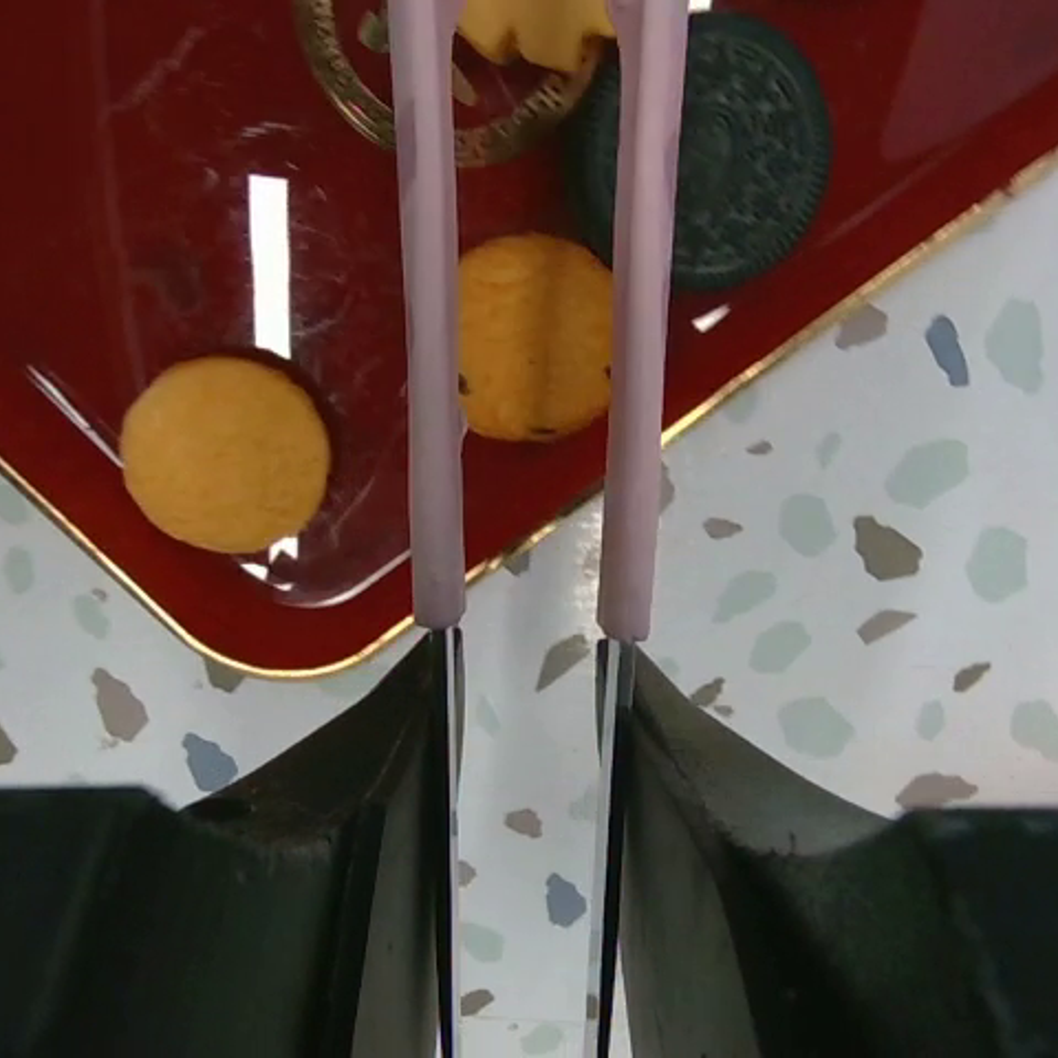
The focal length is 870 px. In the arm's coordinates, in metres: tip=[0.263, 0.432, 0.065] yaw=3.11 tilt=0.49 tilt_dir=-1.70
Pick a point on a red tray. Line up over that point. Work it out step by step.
Red tray: at (47, 175)
Spot straight below the gripper: (520, 537)
Error right in the picture ≈ -0.089 m
Error up in the picture ≈ 0.076 m
Picture right, in the arm's axes = (cos(yaw), sin(yaw)) = (cos(3.11), sin(3.11)) = (-1.000, 0.032)
Picture up, in the arm's axes = (-sin(yaw), cos(yaw)) = (-0.032, -1.000)
Move = error right × picture right + error up × picture up = -0.089 × (-1.000, 0.032) + 0.076 × (-0.032, -1.000) = (0.087, -0.079) m
Goal = tip + move = (0.263, 0.432) + (0.087, -0.079) = (0.350, 0.353) m
Length of the move = √(0.087² + (-0.079)²) = 0.118 m
Already lined up (within 0.02 m)? 0.118 ≥ 0.02, so no
